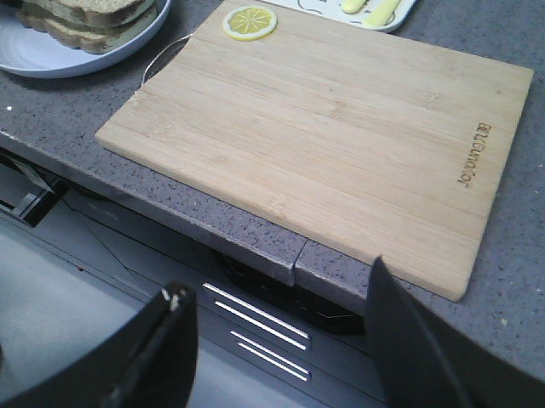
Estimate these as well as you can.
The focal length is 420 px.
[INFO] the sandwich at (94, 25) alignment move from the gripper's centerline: Left: 0.188 m, up: 0.081 m
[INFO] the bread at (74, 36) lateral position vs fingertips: Left: 0.215 m
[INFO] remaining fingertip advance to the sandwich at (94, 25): 0.373 m
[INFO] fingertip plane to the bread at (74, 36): 0.385 m
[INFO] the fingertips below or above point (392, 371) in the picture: Above
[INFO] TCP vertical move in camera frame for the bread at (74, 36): Up
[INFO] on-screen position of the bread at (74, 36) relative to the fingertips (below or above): Above
